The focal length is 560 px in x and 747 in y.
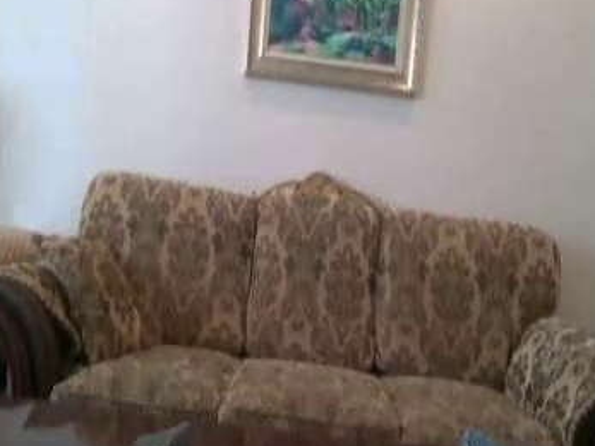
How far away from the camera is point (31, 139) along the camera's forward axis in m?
2.622

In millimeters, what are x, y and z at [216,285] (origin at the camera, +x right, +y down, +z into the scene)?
(-331, 191, 2265)

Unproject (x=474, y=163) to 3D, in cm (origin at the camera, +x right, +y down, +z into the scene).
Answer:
(80.7, -20.3, 257.6)

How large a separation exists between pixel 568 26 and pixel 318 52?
3.743ft

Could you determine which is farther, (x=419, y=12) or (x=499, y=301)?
(x=419, y=12)

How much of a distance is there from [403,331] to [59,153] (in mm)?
1694

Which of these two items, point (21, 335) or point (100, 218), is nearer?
point (21, 335)

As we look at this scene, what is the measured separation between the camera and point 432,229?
7.552ft

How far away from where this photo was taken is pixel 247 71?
258.9 cm

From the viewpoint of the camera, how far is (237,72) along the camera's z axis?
260.1 cm

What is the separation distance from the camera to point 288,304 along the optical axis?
2.257 meters

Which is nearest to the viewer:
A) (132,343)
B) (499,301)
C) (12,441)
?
(12,441)

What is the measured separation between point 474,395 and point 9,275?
5.286 ft

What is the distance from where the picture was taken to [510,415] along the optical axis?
1.794 meters

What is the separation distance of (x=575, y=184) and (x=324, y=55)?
4.030ft

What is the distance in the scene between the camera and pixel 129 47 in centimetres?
261.1

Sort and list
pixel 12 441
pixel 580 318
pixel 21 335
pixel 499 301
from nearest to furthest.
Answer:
1. pixel 12 441
2. pixel 21 335
3. pixel 499 301
4. pixel 580 318

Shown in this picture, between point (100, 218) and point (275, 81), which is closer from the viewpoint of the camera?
point (100, 218)

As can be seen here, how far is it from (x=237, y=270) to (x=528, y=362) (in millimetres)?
1161

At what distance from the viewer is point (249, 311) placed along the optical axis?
2268mm

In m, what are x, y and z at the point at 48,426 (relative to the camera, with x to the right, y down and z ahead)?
(-0.546, 0.333, 1.197)

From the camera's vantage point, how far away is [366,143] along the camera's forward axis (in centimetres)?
259.0

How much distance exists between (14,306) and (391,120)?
1.669 m
